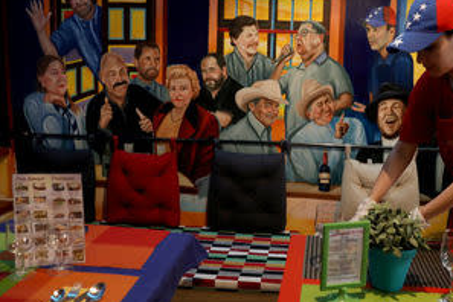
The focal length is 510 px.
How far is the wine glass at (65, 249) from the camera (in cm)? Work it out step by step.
Opposite edges: (65, 229), (63, 269)
Real size ≈ 14.7 cm
Size in pixels = √((65 - 63)² + (269 - 229)²) = 40 px
Depth = focal length · real size / size in pixels = 510 · 14.7 / 40 = 187.4 cm
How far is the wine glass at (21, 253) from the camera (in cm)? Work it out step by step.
Opposite edges: (20, 235), (24, 275)
Real size ≈ 14.4 cm
Size in pixels = √((24 - 20)² + (275 - 235)²) = 40 px
Depth = focal length · real size / size in pixels = 510 · 14.4 / 40 = 183.6 cm
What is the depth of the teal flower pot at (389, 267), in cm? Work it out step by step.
Opposite edges: (368, 254), (416, 254)
Real size ≈ 15.0 cm
Size in pixels = 416 - 368 = 48 px
Depth = focal length · real size / size in pixels = 510 · 15.0 / 48 = 159.4 cm
